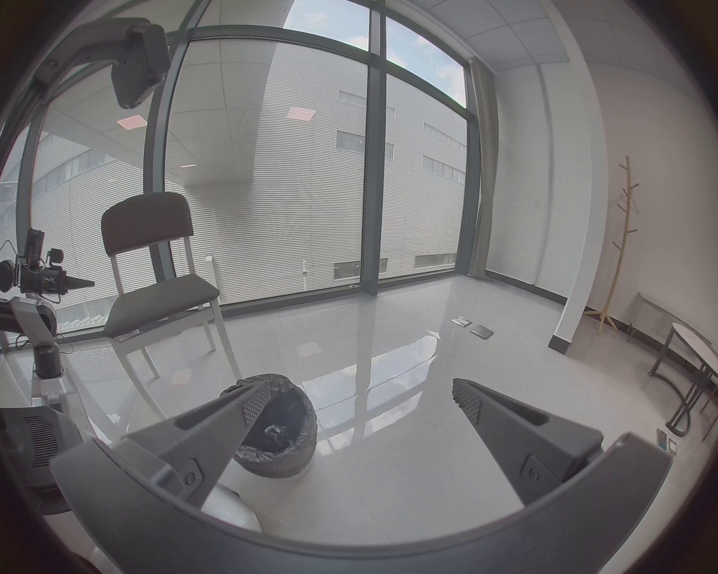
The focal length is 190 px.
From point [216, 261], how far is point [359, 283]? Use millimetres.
The distance separating point [216, 261] and point [359, 283] is roughly 1137 millimetres.
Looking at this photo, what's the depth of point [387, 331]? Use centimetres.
Along the camera's viewing axis, point [387, 331] is 114.0 centimetres out.
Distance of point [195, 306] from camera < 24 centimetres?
no
